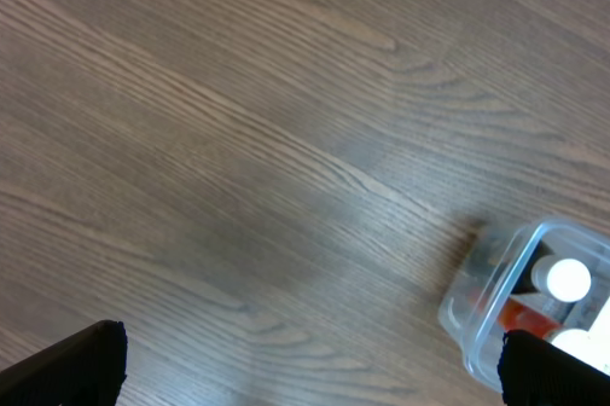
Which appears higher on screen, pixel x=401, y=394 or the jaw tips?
the jaw tips
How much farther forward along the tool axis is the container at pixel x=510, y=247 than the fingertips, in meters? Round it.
0.18
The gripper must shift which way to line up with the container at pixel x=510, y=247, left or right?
right
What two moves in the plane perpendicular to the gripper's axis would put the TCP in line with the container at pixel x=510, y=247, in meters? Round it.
right 0.15, down 0.09
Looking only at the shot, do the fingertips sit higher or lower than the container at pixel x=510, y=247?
lower
